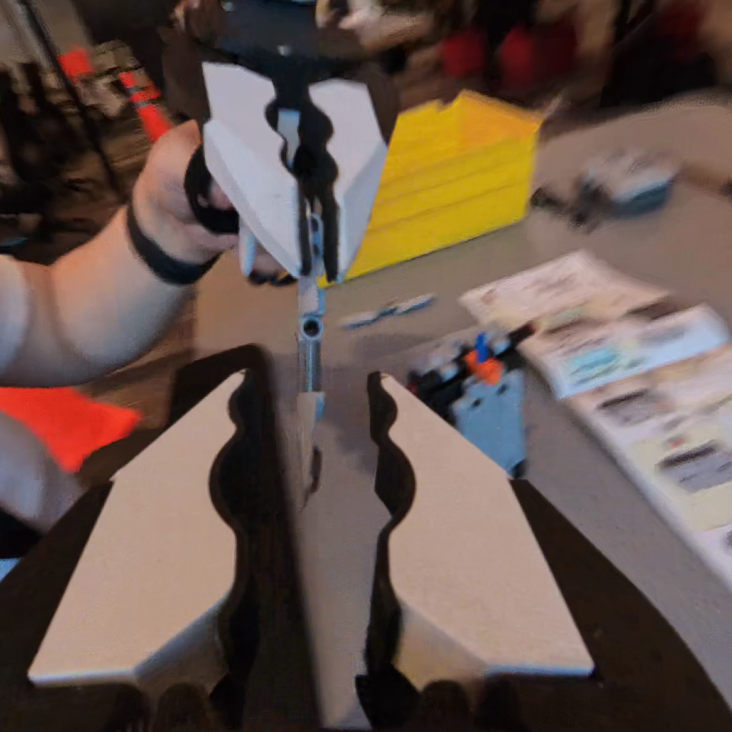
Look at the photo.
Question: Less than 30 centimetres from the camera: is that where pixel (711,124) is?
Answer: no

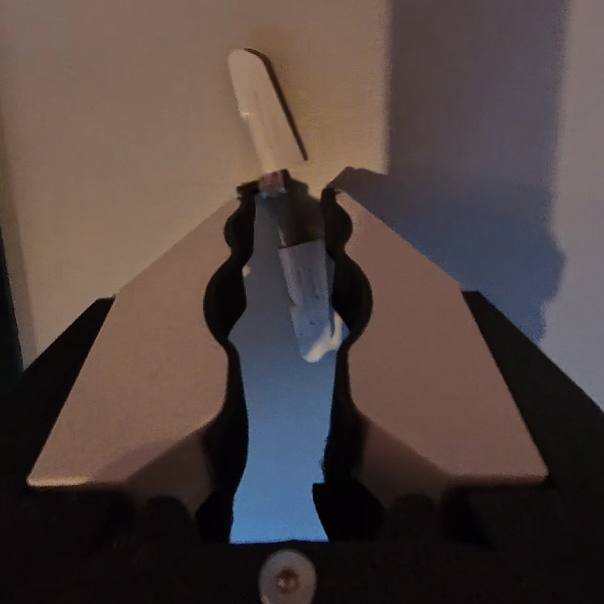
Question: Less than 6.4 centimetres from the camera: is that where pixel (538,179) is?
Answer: no

